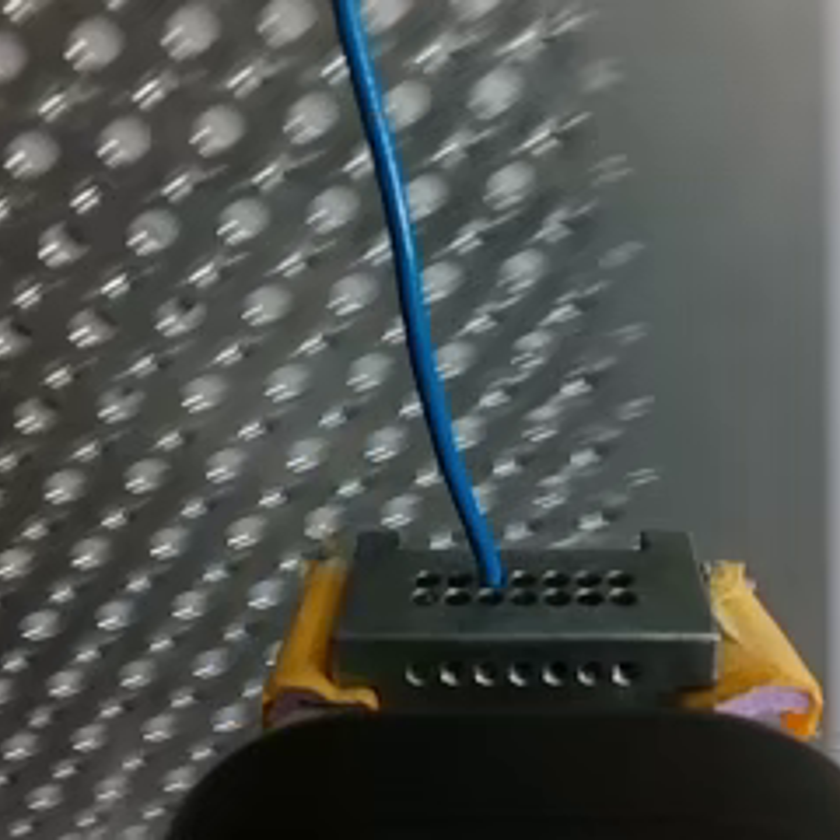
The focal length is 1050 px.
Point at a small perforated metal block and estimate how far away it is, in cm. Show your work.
Position in the image: (589, 638)
Opposite edges: (337, 621), (712, 621)
Size in the image = 712 - 337 = 375 px
True size ≈ 4.0 cm
Depth = focal length × true size / size in the image = 1050 × 4.0 / 375 = 11.2 cm
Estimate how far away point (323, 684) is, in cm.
11.3
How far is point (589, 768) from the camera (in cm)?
8.0
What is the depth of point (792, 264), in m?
0.25
